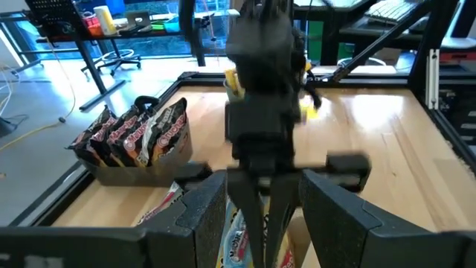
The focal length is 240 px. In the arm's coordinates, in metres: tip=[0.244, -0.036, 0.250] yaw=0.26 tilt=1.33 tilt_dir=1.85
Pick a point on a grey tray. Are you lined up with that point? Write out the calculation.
Grey tray: at (139, 173)
Spot straight below the gripper: below the image
Offset right in the image ≈ -0.218 m
Offset up in the image ≈ 0.260 m
Image right, in the arm's axes = (cos(yaw), sin(yaw)) = (cos(0.26), sin(0.26)) = (0.966, 0.257)
Image up, in the arm's axes = (-sin(yaw), cos(yaw)) = (-0.257, 0.966)
Move = offset right * image right + offset up * image up = -0.218 * (0.966, 0.257) + 0.260 * (-0.257, 0.966) = (-0.277, 0.195) m
New position = tip + move = (0.244, -0.036) + (-0.277, 0.195) = (-0.033, 0.159) m
Distance to move = sqrt((-0.277)^2 + 0.195^2) = 0.339 m
Lined up (within 0.02 m)? 0.339 >= 0.02, so no
